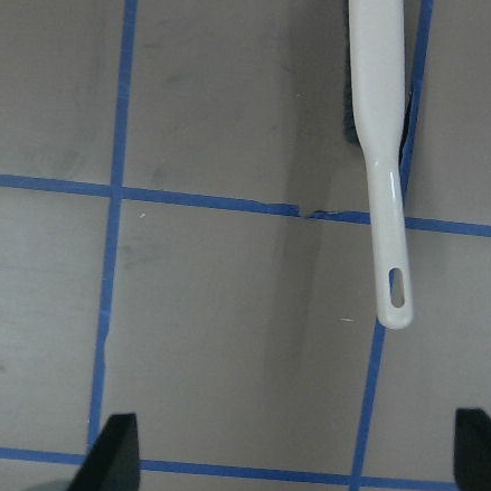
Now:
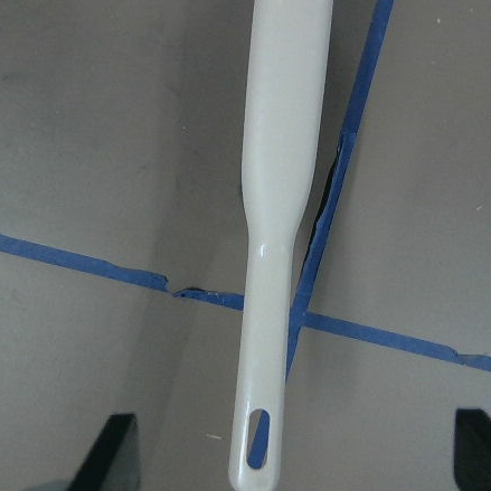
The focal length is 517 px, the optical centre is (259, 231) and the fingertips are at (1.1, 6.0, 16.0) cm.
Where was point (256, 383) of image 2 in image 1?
[388, 252]
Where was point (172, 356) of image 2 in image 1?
[309, 263]
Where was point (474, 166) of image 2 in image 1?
out of view
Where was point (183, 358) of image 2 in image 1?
[318, 263]
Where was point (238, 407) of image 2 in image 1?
[379, 270]
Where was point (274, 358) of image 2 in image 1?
[398, 235]
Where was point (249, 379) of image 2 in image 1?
[383, 250]
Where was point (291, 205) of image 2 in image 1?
[393, 130]
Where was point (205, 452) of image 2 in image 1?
[340, 332]
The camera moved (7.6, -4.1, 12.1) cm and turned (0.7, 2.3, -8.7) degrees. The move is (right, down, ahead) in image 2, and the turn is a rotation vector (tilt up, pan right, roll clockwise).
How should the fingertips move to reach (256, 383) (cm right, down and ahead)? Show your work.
In image 1: (388, 252)
Lens distortion: small
With the camera's turn undone = (388, 252) rotated by (-0.7, -2.3, 8.7) degrees = (361, 276)
Shift in y = 276 - 383 = -107 px
Pixels from centre = 276 - 231 = 45 px
Depth = (focal length × move down - pixels from centre × move ahead) / shift = (517 × (-4.1) - 45 × 12.1) / (-107) = (-2119.7 - 544.5) / (-107) = -2664.2 / (-107) = 24.9 cm
Right of the camera = (x - centre x) × depth / focal length = (256 - 259) × 24.9 / 517 = -0.1 cm
Down from the camera = (y - centre y) × depth / focal length = (383 - 231) × 24.9 / 517 = 7.3 cm
From the fingertips = (right, down, depth) - fingertips = (-0.1, 7.3, 24.9) - (1.1, 6.0, 16.0) = (-1.2, 1.3, 8.9) cm
Between the fingers? no
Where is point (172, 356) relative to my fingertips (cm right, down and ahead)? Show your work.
In image 1: (309, 263)
Lens distortion: small
With the camera's turn undone = (309, 263) rotated by (-0.7, -2.3, 8.7) degrees = (282, 275)
Shift in x = 282 - 172 = 110 px
Pixels from centre = 282 - 259 = 23 px
Depth = (focal length × move right - pixels from centre × move ahead) / shift = (517 × 7.6 - 23 × 12.1) / 110 = (3929.2 - 278.3) / 110 = 3650.9 / 110 = 33.2 cm
Right of the camera = (x - centre x) × depth / focal length = (172 - 259) × 33.2 / 517 = -5.6 cm
Down from the camera = (y - centre y) × depth / focal length = (356 - 231) × 33.2 / 517 = 8.0 cm
From the fingertips = (right, down, depth) - fingertips = (-5.6, 8.0, 33.2) - (1.1, 6.0, 16.0) = (-6.7, 2.0, 17.2) cm
Between the fingers? no
